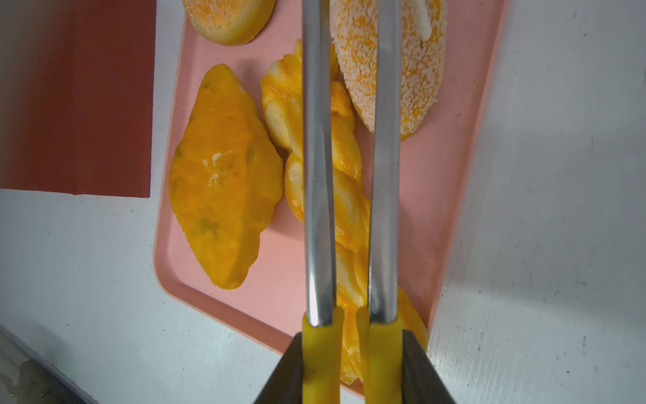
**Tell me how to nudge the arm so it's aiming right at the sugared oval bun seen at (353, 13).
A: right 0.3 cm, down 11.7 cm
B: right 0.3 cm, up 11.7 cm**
B

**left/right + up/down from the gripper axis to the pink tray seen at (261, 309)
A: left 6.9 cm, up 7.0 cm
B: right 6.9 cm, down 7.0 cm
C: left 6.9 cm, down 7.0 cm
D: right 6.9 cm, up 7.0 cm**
C

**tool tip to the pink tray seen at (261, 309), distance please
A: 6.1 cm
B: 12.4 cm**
B

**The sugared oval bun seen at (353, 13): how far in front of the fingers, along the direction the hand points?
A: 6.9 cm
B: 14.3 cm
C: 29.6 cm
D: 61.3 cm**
A

